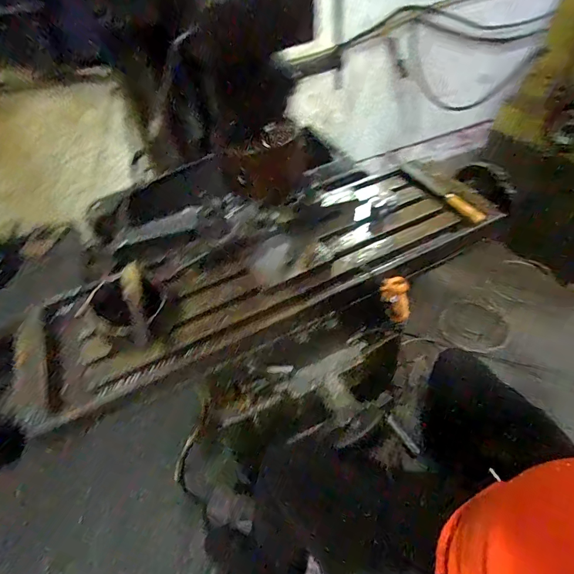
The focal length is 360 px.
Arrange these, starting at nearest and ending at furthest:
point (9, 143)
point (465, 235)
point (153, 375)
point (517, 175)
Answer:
point (153, 375)
point (465, 235)
point (517, 175)
point (9, 143)

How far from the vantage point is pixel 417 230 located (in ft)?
2.13

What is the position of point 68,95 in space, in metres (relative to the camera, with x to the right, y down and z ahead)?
(-0.788, -0.691, 1.302)

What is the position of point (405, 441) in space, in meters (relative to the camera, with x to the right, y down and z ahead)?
(0.207, 0.269, 0.628)

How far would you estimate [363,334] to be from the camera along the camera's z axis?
0.68 metres

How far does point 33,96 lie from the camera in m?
1.28

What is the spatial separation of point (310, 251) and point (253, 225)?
0.352ft

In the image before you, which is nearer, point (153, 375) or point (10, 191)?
point (153, 375)

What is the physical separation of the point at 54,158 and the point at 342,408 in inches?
58.95

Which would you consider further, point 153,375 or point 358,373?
point 358,373

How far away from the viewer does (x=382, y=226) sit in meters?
0.66

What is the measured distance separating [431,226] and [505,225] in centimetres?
12.2

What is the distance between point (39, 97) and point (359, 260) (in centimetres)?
136.9

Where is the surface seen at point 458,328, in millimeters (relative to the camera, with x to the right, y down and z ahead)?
(316, 76, 667)

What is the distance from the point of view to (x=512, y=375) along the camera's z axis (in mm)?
647

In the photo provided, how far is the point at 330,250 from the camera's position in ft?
2.02

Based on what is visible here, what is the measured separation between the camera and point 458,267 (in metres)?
0.67

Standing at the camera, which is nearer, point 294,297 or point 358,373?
point 294,297

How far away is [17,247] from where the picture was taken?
4.477ft

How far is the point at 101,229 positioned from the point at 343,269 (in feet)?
1.75

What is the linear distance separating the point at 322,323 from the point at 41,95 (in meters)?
1.38

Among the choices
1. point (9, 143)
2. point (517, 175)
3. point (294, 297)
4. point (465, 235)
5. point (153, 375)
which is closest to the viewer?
point (153, 375)

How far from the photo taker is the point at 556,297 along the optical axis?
628 mm
